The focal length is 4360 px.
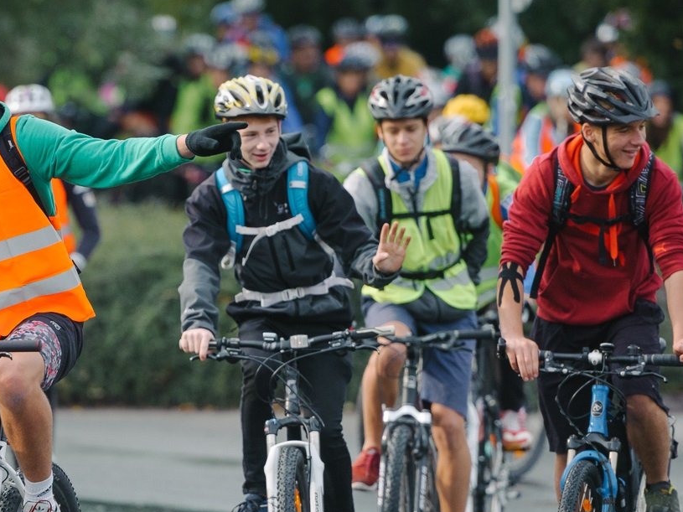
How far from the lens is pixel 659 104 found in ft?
116

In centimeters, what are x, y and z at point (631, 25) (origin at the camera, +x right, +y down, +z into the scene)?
(275, -218, 4144)

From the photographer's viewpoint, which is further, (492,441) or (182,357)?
(182,357)

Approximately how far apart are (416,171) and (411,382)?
5.30 feet

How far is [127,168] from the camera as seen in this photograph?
509 inches

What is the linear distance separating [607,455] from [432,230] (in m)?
3.87

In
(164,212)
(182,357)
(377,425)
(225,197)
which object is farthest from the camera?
(164,212)

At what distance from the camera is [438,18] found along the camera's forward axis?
230 feet

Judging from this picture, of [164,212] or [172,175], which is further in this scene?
[172,175]

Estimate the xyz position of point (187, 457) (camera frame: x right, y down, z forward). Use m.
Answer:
(-0.89, 1.17, 25.13)

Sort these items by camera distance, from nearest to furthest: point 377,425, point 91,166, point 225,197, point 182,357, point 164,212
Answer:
point 91,166 < point 225,197 < point 377,425 < point 182,357 < point 164,212

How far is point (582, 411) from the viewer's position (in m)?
14.8

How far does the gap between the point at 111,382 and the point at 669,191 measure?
15875 mm

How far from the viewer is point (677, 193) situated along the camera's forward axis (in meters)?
14.4

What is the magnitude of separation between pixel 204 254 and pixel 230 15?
3185 centimetres

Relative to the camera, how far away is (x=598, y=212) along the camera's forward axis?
14.6 metres

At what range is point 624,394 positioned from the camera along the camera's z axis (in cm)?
1442

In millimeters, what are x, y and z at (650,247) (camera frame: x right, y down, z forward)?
(1032, -28, 14594)

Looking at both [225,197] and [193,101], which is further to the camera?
[193,101]

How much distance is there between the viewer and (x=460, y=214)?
59.0ft

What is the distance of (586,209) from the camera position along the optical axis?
14605 mm

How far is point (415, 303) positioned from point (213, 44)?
28.7m

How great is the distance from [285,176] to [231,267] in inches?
17.6
